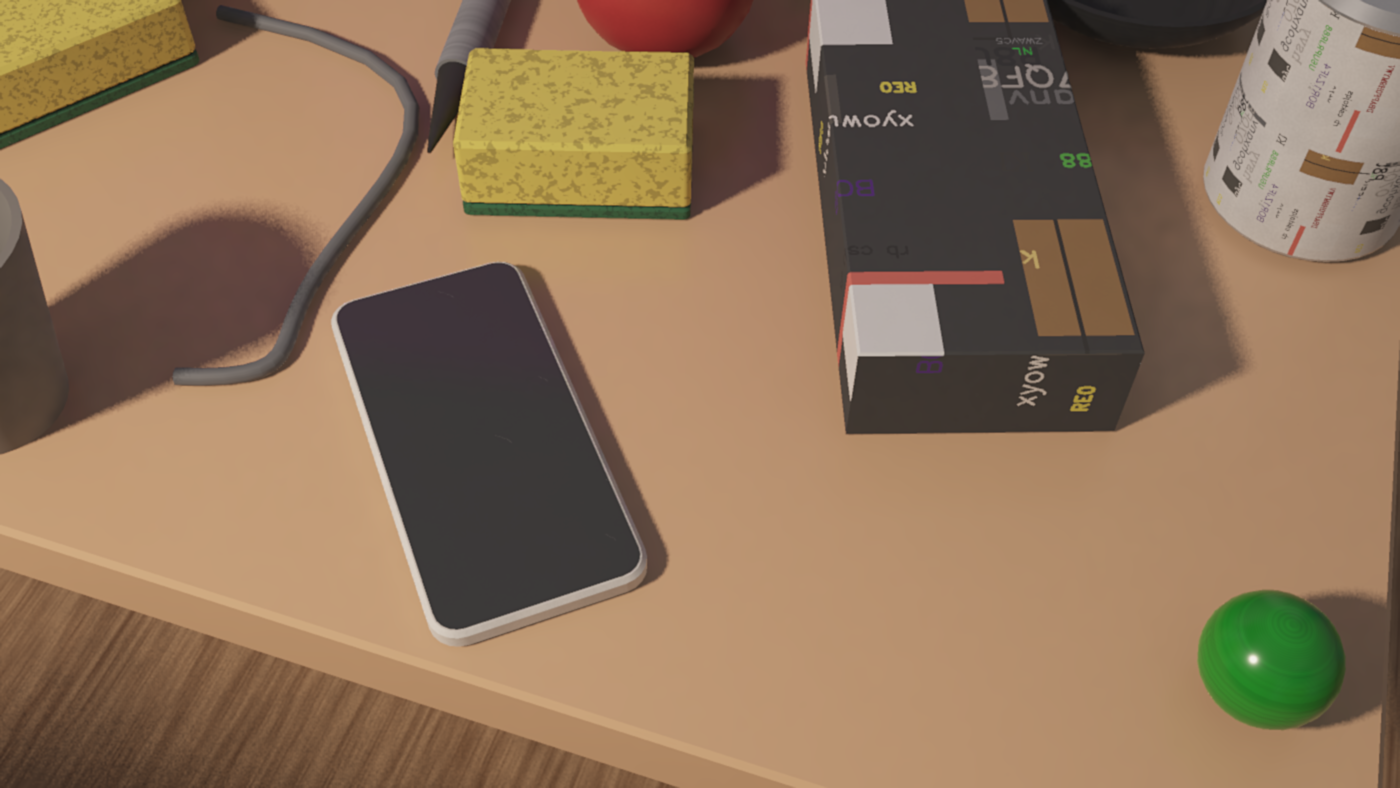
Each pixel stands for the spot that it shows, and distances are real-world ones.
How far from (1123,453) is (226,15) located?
408mm

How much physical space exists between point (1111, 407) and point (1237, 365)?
6.3 centimetres

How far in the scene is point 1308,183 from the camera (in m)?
0.520

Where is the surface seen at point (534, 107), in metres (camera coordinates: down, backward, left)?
(-0.105, -0.542, 0.061)

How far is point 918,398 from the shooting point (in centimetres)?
48.1

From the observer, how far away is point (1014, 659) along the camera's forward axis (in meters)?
0.445

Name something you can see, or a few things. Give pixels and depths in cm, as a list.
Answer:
- box (963, 223): 50.0 cm
- ball (1271, 659): 40.6 cm

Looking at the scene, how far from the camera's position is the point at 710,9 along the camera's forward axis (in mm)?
574

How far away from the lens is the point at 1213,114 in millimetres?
601

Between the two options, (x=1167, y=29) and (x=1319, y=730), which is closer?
(x=1319, y=730)

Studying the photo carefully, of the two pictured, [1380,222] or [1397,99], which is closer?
[1397,99]

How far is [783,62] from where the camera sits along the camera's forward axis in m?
0.618

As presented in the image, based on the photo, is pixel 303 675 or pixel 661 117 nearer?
pixel 661 117

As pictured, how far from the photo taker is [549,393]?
49.6 centimetres

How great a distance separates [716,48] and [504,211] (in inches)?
5.12

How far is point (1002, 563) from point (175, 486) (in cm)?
26.7

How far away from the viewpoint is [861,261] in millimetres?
488

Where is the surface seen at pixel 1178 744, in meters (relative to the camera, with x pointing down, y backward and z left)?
(0.102, -0.429, -0.139)
